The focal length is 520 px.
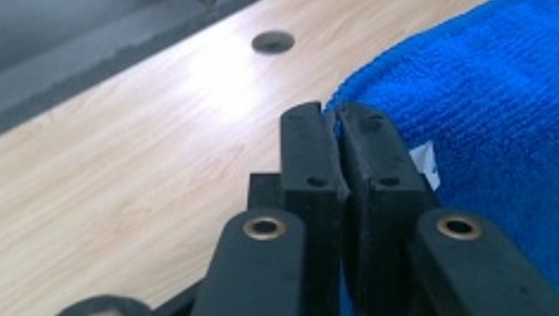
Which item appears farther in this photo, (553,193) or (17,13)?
(17,13)

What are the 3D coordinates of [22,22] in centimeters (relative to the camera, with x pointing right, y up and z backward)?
(-91.9, 48.6, -179.5)

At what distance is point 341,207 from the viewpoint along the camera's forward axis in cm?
8.2

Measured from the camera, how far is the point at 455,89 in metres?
0.117

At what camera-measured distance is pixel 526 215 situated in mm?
141

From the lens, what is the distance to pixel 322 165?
0.086 meters

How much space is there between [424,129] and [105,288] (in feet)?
1.045

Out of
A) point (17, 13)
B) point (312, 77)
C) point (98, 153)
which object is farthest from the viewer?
point (17, 13)

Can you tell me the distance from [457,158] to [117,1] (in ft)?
6.397

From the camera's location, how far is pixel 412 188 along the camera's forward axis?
0.076 meters

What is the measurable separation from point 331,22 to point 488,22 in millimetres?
478

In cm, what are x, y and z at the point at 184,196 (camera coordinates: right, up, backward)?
(-7.9, -3.1, -42.9)

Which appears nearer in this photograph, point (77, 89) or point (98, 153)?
point (98, 153)

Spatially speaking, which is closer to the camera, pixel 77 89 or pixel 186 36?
pixel 77 89

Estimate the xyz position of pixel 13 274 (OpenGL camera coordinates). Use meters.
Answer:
(-0.197, -0.086, -0.386)

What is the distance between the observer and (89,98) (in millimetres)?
530

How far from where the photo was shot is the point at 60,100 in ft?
4.792

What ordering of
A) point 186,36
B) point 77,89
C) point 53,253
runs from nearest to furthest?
point 53,253
point 77,89
point 186,36

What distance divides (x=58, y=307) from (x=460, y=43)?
1.101 feet

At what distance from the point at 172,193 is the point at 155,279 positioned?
7.9cm

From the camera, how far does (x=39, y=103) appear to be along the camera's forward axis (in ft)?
4.795

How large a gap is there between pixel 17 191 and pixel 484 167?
0.424 metres

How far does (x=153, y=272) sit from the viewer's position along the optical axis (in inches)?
14.99
